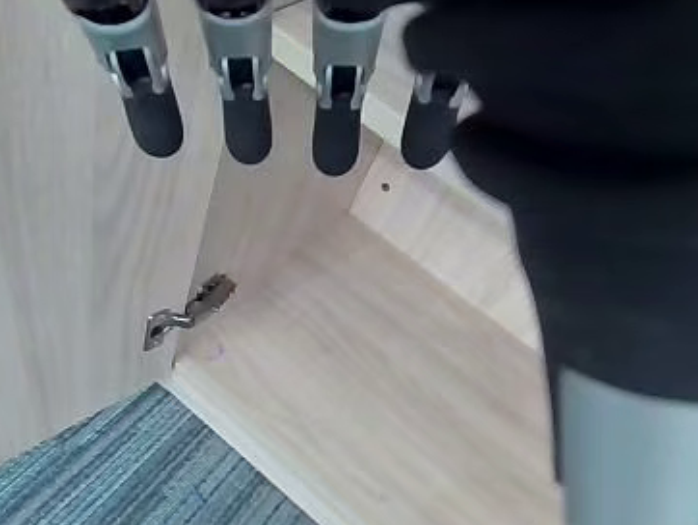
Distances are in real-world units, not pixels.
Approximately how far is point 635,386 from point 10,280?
0.329 m

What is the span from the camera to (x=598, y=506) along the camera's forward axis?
7.3cm

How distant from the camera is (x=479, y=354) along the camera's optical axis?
0.674 m

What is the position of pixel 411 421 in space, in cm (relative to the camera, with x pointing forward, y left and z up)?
(59.5, -5.9, -15.6)

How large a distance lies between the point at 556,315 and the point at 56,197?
0.287 metres

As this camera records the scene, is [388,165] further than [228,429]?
Yes

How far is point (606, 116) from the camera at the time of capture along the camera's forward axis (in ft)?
0.179

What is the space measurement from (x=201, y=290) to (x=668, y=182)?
0.468 m

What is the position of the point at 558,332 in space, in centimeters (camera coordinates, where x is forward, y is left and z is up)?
(6.8, -2.2, -0.8)

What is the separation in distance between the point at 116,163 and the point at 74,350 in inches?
6.93

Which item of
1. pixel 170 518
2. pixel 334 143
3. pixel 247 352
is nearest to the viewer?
pixel 334 143

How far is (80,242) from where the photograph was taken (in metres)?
0.331

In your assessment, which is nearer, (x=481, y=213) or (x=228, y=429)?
(x=228, y=429)

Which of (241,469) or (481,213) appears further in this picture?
(481,213)

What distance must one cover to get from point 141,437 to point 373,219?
0.366 metres

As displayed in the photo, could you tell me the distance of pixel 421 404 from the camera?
612mm

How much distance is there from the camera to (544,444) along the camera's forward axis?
62.2cm

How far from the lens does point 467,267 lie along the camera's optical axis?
698mm

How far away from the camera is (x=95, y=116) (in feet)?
0.899

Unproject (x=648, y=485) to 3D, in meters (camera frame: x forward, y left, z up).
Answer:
(0.068, -0.031, -0.024)

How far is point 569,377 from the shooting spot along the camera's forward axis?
0.228ft

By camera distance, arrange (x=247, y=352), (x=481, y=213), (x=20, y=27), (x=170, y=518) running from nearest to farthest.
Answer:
(x=20, y=27) → (x=170, y=518) → (x=247, y=352) → (x=481, y=213)

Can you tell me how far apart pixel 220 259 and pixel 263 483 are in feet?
0.745
